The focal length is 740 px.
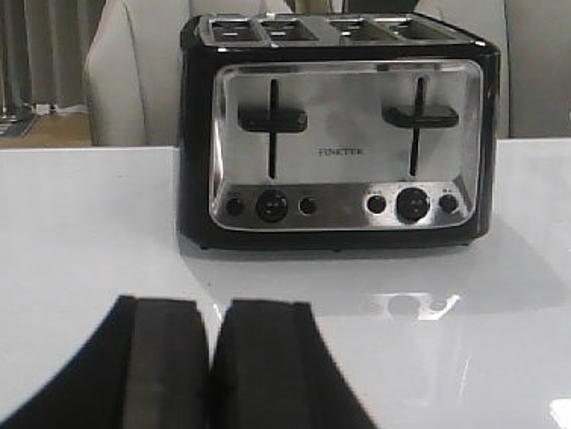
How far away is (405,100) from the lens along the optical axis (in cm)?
59.8

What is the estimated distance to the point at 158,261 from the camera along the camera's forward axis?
1.992 feet

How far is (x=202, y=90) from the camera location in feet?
1.862

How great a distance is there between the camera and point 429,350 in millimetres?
497

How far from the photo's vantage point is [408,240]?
621mm

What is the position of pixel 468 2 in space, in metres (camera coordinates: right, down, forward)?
(0.352, -0.410, 1.466)

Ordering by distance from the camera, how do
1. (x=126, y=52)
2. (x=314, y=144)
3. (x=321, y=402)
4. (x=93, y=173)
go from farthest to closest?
(x=126, y=52), (x=93, y=173), (x=314, y=144), (x=321, y=402)

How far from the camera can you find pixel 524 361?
0.491m

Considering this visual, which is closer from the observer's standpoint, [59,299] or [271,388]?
[271,388]

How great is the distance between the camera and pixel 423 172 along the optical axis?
0.619 meters

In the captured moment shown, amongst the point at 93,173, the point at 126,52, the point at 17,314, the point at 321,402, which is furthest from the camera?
the point at 126,52

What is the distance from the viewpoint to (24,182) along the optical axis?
0.774m

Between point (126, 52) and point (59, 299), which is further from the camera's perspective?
point (126, 52)

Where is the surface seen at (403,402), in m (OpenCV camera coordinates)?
(0.067, 0.108, 0.443)

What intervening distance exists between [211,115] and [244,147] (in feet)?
0.125

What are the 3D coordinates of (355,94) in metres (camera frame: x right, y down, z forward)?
(0.055, -0.094, 0.590)

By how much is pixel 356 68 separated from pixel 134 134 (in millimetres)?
924

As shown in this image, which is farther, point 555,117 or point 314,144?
point 555,117

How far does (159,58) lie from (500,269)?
1.059 metres

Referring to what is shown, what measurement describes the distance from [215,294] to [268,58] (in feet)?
0.603

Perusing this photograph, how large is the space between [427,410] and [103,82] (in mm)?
1065

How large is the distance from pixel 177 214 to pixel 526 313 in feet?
0.913

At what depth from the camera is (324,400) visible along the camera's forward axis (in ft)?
0.299
